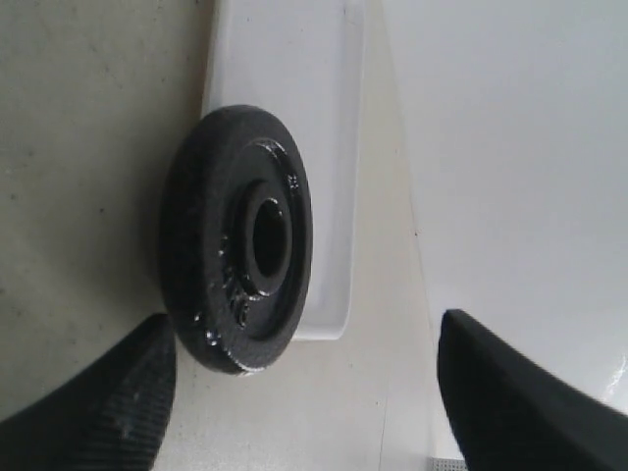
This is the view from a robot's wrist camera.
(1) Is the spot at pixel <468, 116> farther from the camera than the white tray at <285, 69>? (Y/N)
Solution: Y
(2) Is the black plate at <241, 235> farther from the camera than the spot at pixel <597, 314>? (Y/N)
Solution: N
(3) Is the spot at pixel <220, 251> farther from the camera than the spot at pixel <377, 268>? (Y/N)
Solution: N
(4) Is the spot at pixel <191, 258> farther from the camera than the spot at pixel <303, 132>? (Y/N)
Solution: N
